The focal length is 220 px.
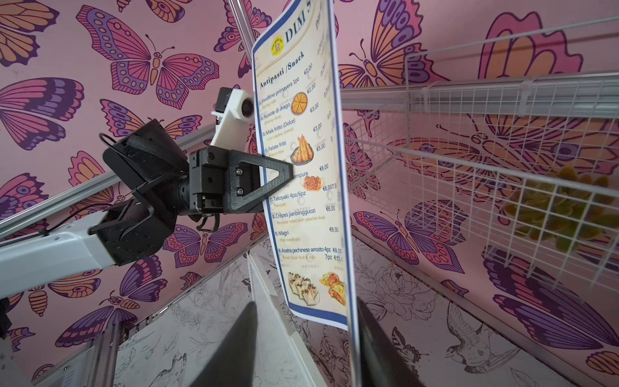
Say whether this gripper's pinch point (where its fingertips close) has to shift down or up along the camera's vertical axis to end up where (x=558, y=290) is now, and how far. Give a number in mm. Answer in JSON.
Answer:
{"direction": "down", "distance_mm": 88}

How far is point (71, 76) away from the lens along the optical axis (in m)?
0.500

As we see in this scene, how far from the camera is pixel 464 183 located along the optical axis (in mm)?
361

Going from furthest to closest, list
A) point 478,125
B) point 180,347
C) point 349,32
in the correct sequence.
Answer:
point 180,347 → point 349,32 → point 478,125

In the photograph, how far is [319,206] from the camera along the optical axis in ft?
0.663

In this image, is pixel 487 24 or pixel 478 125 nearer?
pixel 487 24

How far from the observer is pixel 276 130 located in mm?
242

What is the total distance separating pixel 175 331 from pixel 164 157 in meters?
0.567

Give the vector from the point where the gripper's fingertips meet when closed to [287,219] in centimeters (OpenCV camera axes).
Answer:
(-1.8, -2.2, 13.1)

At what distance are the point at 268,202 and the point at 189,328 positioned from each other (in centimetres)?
57.0

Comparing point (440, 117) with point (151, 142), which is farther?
point (440, 117)

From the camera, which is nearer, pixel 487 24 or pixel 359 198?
pixel 487 24

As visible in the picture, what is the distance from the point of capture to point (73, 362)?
62.4 cm

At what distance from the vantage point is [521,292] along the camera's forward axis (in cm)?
36.5

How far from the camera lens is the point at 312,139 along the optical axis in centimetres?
21.2

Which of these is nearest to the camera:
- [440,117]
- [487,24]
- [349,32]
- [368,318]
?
[368,318]

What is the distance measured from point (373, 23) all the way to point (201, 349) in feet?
2.466

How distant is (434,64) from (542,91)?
13.5 cm

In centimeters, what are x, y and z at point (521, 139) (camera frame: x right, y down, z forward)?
(27.5, -5.9, 27.4)

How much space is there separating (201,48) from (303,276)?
67.2 cm

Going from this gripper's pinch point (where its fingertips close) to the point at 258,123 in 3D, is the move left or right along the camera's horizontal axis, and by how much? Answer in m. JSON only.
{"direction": "left", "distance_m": 0.054}

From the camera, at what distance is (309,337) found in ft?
1.611

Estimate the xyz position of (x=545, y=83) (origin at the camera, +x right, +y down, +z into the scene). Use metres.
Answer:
(0.228, -0.093, 0.205)

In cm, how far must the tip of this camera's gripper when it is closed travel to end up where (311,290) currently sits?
11.7

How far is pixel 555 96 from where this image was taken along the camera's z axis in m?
0.206

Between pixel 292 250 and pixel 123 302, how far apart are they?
0.778m

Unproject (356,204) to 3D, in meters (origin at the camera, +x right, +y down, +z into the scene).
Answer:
(0.157, 0.040, 0.656)
